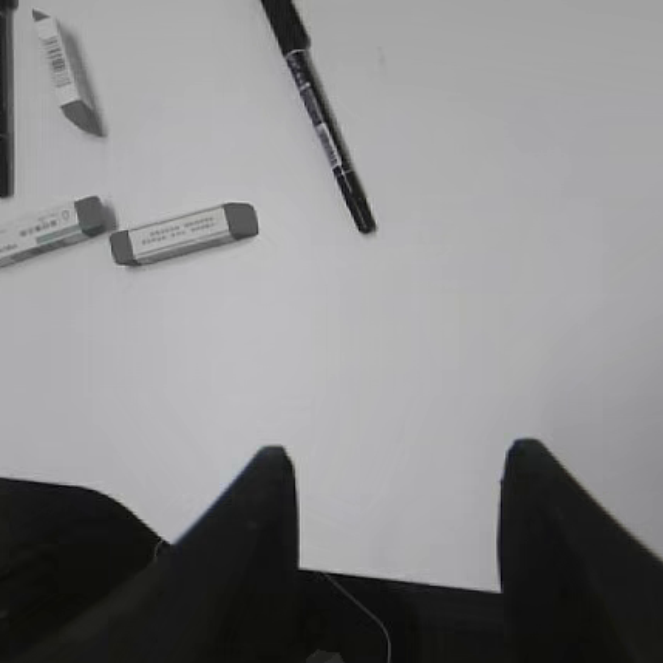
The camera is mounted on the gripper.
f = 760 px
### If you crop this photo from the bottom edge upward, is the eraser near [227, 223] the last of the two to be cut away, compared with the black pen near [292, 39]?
no

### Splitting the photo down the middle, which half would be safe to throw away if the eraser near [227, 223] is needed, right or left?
right

